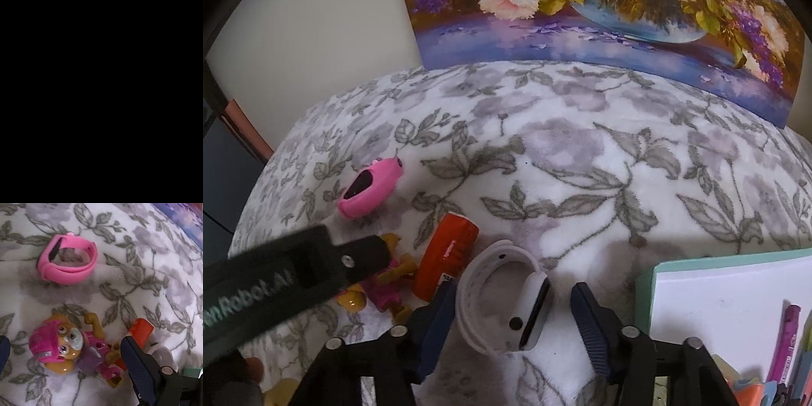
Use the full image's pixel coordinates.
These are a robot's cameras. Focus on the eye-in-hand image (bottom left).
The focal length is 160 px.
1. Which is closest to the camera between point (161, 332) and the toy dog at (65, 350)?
The toy dog at (65, 350).
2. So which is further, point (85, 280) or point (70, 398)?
Point (85, 280).
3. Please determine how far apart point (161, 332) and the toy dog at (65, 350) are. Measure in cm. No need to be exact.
Approx. 13 centimetres.
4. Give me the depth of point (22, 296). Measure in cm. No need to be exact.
Approx. 13 centimetres.
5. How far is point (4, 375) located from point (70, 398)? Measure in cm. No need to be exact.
Approx. 6 centimetres.
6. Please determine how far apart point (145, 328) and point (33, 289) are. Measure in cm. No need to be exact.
Approx. 11 centimetres.
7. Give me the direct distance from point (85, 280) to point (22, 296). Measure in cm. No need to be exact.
Approx. 6 centimetres.
